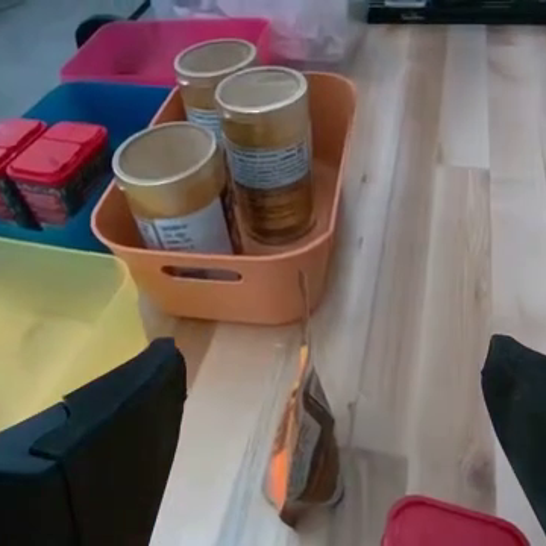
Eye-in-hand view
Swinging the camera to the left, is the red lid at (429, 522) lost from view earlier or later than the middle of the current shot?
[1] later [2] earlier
[2]
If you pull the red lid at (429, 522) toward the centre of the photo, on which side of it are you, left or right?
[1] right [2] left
[2]
